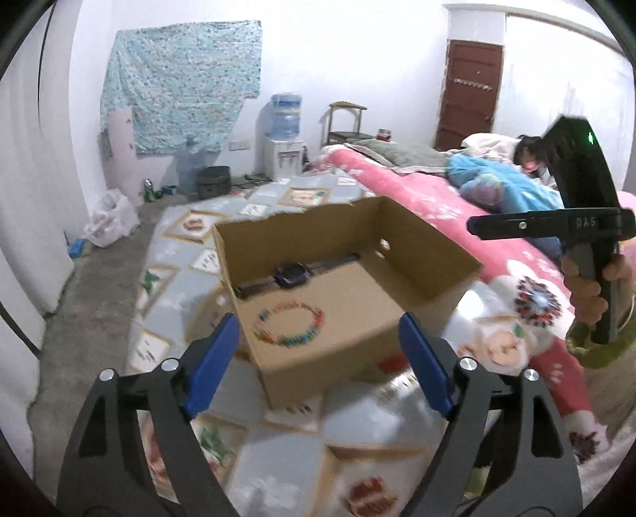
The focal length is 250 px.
(1) What's the z-distance of the surface at (245, 84) from the camera?
(A) 99.8 cm
(B) 156.3 cm
(C) 383.4 cm
(D) 244.8 cm
Solution: B
(2) At what distance from the camera does the surface at (507, 349) appear?
(A) 28.1 cm
(B) 15.6 cm
(C) 50.9 cm
Solution: A
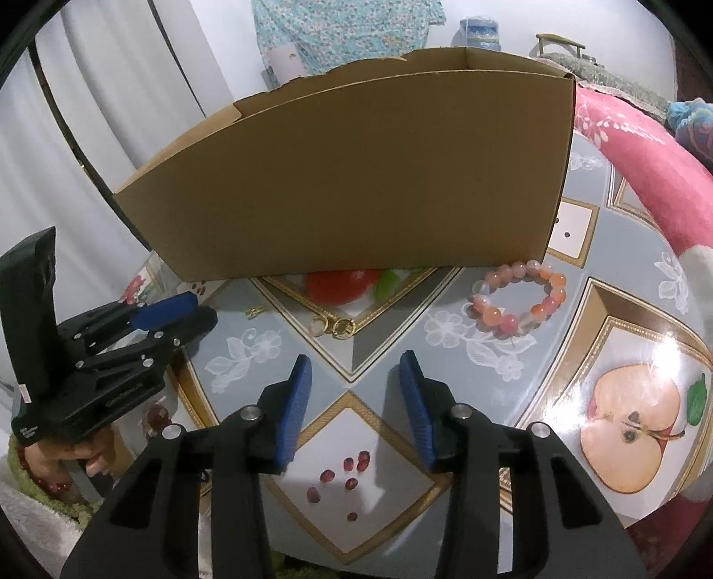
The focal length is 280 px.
(3) What's the z-distance of the surface at (263, 309) from the camera?
(A) 30.1 cm
(B) 17.8 cm
(C) 50.9 cm
(D) 10.6 cm
Solution: B
(4) At what distance from the camera does the surface at (419, 133) appear?
(A) 9.3 cm
(B) 6.3 cm
Solution: A
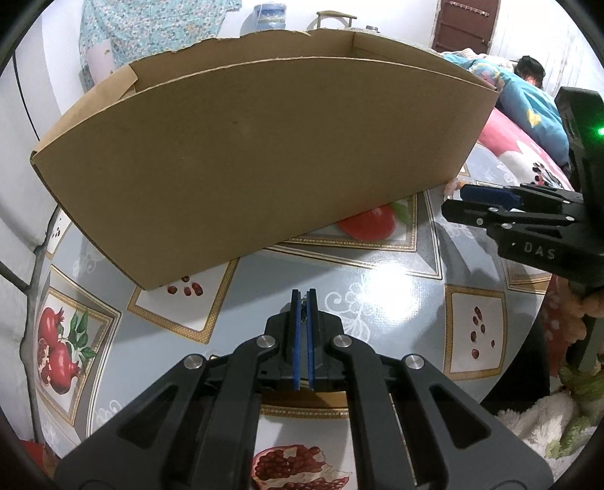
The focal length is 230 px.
(5) What's the z-distance of the surface at (126, 336) from the camera?
(A) 1.1 cm
(B) 10.7 cm
(C) 2.3 cm
(D) 5.0 cm
Solution: B
(6) At what distance from the camera does the surface at (244, 274) appear?
(A) 9.6 cm
(B) 13.9 cm
(C) 19.9 cm
(D) 28.6 cm
Solution: B
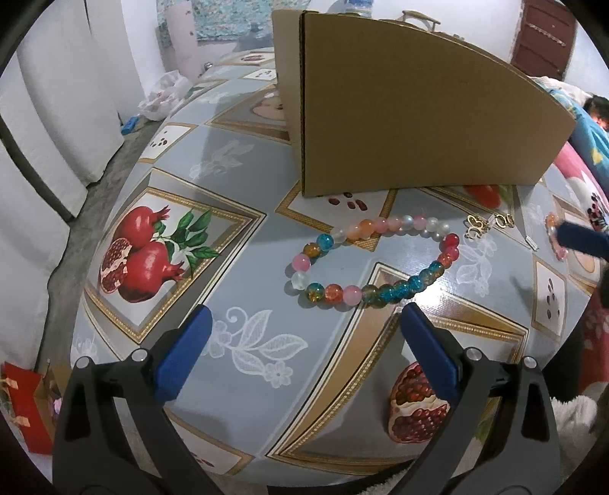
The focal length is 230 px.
(7) What's the z-distance of the surface at (218, 185) from the camera?
(A) 5.9 cm
(B) 8.2 cm
(C) 16.3 cm
(D) 11.6 cm
Solution: C
(8) At what distance from the camera does the surface at (141, 146) appear?
(A) 55.0 cm
(B) 100.2 cm
(C) 182.6 cm
Solution: B
